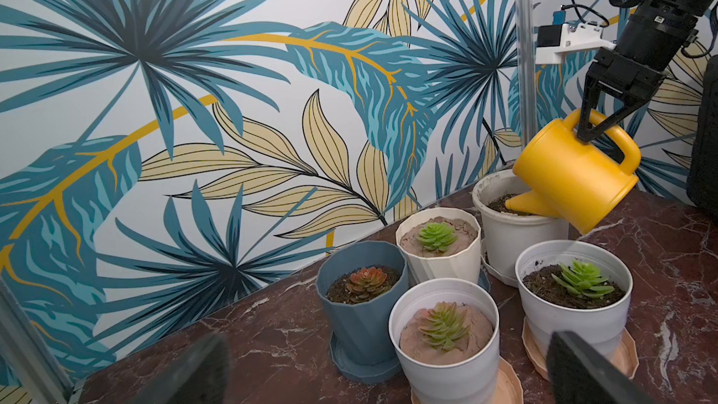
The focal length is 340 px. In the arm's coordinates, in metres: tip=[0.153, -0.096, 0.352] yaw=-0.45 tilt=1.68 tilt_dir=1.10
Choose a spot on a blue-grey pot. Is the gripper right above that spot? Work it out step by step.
Blue-grey pot: at (359, 322)
Going straight down, the gripper lands: below the picture
Gap right in the picture ≈ -0.075 m
Gap up in the picture ≈ 0.269 m
Picture right, in the arm's axes = (cos(yaw), sin(yaw)) = (cos(-0.45), sin(-0.45)) = (0.900, -0.435)
Picture up, in the arm's axes = (-sin(yaw), cos(yaw)) = (0.435, 0.900)
Move = gap right × picture right + gap up × picture up = -0.075 × (0.900, -0.435) + 0.269 × (0.435, 0.900) = (0.050, 0.275) m
Goal = tip + move = (0.153, -0.096) + (0.050, 0.275) = (0.203, 0.179) m
Distance to move = √(0.050² + 0.275²) = 0.280 m
Lined up (within 0.02 m)? 0.280 ≥ 0.02, so no
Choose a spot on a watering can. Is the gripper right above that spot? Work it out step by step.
Watering can: at (579, 183)
Going straight down, the gripper lands: below the picture
Gap right in the picture ≈ 0.222 m
Gap up in the picture ≈ 0.306 m
Picture right, in the arm's axes = (cos(yaw), sin(yaw)) = (cos(-0.45), sin(-0.45)) = (0.900, -0.435)
Picture up, in the arm's axes = (-sin(yaw), cos(yaw)) = (0.435, 0.900)
Move = gap right × picture right + gap up × picture up = 0.222 × (0.900, -0.435) + 0.306 × (0.435, 0.900) = (0.333, 0.179) m
Goal = tip + move = (0.153, -0.096) + (0.333, 0.179) = (0.486, 0.083) m
Distance to move = √(0.333² + 0.179²) = 0.378 m
Lined up (within 0.02 m)? 0.378 ≥ 0.02, so no
